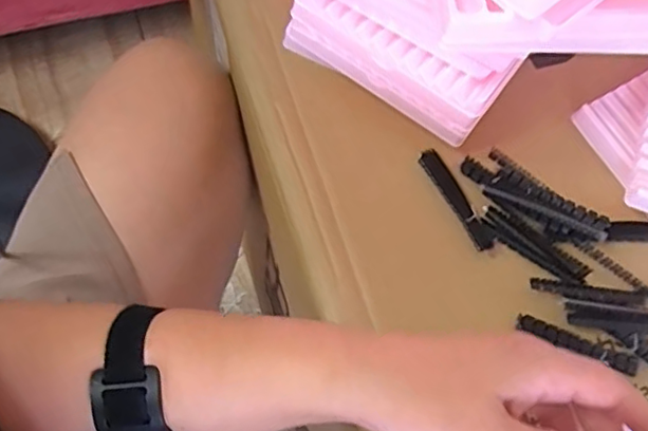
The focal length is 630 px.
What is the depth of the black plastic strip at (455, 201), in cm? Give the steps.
Opposite edges: (424, 150), (491, 250)
Physical span ≈ 8.0 cm
Span in pixels = √((491 − 424)² + (250 − 150)²) = 120 px
Depth = focal length × physical span ÷ span in pixels = 630 × 8.0 ÷ 120 = 42.0 cm
